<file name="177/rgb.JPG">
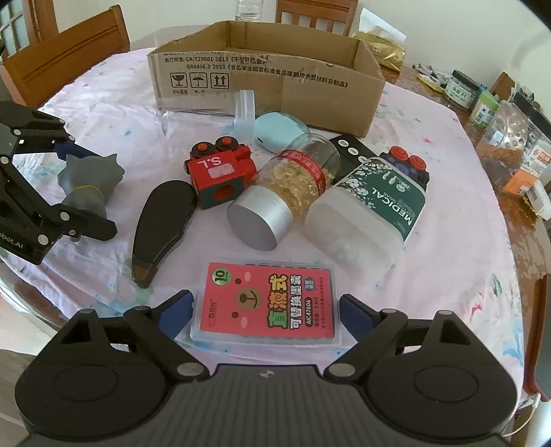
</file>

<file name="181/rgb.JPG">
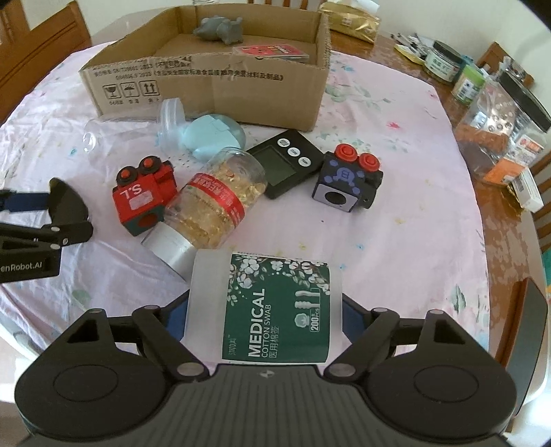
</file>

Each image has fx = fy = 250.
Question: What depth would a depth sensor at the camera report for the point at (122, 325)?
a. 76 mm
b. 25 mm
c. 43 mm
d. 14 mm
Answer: a. 76 mm

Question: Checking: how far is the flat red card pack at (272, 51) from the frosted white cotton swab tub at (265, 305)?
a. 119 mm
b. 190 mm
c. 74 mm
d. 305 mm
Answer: d. 305 mm

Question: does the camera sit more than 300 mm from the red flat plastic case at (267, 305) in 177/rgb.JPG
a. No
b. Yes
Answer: a. No

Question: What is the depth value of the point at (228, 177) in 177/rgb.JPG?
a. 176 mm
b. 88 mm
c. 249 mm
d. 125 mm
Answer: a. 176 mm

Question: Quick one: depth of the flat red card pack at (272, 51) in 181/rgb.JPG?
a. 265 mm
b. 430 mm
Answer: a. 265 mm

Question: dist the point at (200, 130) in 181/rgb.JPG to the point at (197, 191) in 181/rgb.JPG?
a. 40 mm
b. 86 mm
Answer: b. 86 mm

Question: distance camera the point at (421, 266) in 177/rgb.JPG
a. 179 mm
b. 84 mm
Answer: a. 179 mm

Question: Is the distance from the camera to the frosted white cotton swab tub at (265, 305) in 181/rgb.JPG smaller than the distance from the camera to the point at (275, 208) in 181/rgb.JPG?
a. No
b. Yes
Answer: b. Yes

